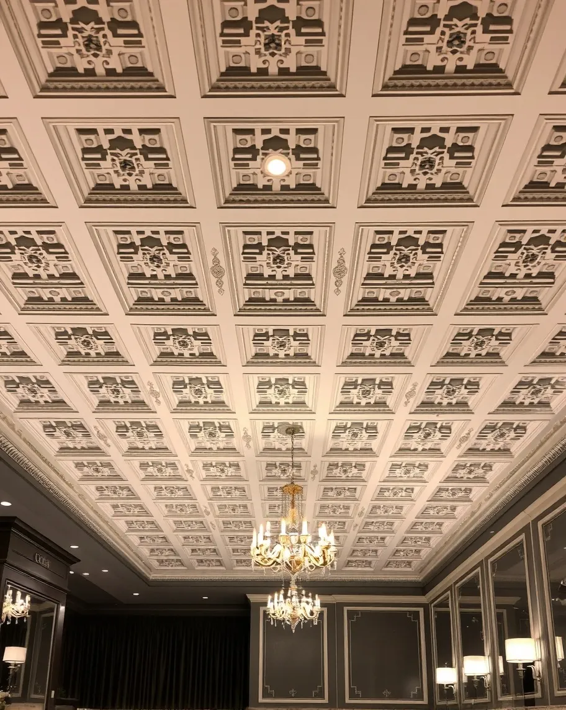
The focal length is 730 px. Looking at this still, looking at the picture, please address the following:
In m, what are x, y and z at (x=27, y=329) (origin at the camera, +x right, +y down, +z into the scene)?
(-1.73, -0.17, 4.98)

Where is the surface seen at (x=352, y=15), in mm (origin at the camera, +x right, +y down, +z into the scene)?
(259, -1259, 2721)

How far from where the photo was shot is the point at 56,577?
938cm

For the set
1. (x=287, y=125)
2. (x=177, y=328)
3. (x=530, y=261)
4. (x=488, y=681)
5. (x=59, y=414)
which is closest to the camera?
(x=287, y=125)

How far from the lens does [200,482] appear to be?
25.8 ft

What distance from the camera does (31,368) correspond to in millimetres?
5551

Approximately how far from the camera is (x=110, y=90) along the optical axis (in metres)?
3.04

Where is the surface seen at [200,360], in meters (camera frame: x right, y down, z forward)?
(-0.61, 0.04, 5.45)

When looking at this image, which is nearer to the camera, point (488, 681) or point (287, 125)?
point (287, 125)

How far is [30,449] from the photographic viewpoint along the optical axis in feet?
22.4

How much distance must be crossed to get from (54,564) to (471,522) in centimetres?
524

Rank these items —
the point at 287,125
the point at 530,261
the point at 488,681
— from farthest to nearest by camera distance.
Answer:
the point at 488,681
the point at 530,261
the point at 287,125

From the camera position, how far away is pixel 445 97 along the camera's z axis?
10.0 ft

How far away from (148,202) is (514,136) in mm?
1786

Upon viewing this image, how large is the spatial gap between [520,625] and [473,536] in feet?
6.19

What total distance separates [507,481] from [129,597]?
8.34 metres

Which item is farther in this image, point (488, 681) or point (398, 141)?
point (488, 681)

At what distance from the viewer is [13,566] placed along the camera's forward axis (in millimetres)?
8062

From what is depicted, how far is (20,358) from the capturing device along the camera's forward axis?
213 inches

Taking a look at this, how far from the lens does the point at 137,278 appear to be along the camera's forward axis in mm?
4438

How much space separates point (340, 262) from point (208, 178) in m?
1.02

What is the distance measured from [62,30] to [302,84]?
3.14 feet
